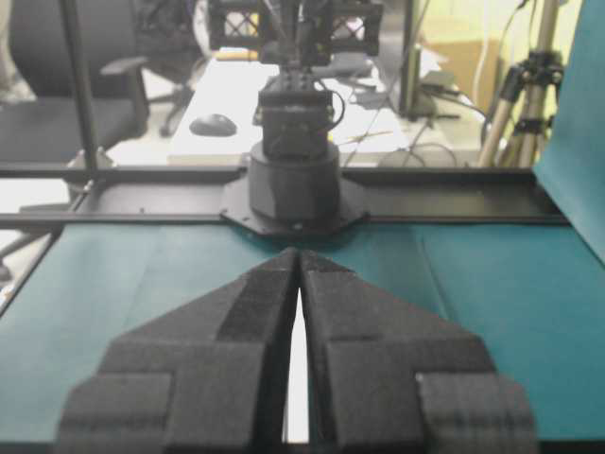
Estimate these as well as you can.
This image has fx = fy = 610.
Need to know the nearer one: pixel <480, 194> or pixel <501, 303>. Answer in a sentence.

The nearer one is pixel <501, 303>.

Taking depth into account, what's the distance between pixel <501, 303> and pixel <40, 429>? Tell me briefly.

Approximately 453 millimeters.

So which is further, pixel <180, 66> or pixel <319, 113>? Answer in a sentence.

Pixel <180, 66> is further.

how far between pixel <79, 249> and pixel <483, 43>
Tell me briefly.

About 2146 millimeters, straight-line.

